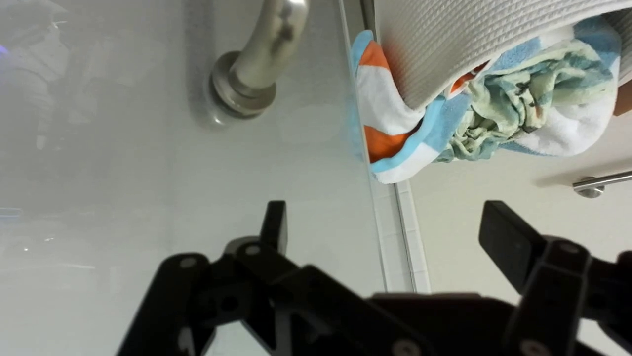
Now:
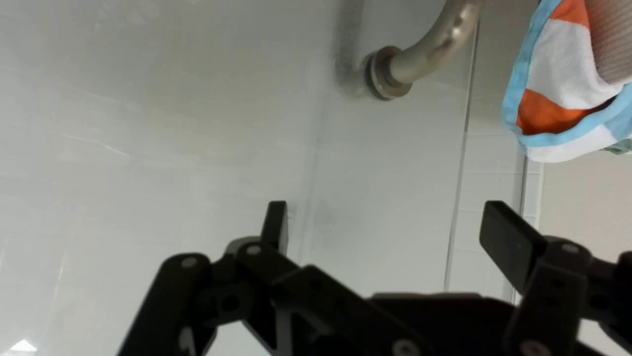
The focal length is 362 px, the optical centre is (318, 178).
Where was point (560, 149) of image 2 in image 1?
[399, 169]
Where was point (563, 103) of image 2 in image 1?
[388, 131]
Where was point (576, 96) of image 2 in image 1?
[395, 124]
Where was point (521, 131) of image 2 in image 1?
[369, 161]
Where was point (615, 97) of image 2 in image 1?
[422, 119]
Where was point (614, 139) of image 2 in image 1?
[436, 152]
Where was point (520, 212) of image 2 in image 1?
[402, 229]
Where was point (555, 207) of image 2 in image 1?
[428, 217]
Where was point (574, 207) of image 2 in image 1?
[442, 213]
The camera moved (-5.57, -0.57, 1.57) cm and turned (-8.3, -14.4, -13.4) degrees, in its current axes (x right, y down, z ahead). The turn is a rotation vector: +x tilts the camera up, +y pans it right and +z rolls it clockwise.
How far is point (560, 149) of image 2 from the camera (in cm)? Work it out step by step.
Match in image 1: (399, 169)
Lens distortion: small
Without the rotation = (399, 169) rotated by (8.3, 14.4, 13.4) degrees = (510, 145)
Parallax in x = 510 - 560 = -50 px
Pixels from centre = 510 - 318 = 192 px
Depth = (focal length · move right - pixels from centre · move ahead) / parallax = (362 · (-5.57) - 192 · 1.57) / (-50) = (-2016.34 - 301.44) / (-50) = -2317.78 / (-50) = 46.4 cm
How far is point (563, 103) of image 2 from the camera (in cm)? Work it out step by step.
Match in image 1: (388, 131)
Lens distortion: small
Without the rotation = (388, 131) rotated by (8.3, 14.4, 13.4) degrees = (509, 101)
Parallax in x = 509 - 563 = -54 px
Pixels from centre = 509 - 318 = 191 px
Depth = (focal length · move right - pixels from centre · move ahead) / parallax = (362 · (-5.57) - 191 · 1.57) / (-54) = (-2016.34 - 299.87) / (-54) = -2316.21 / (-54) = 42.9 cm
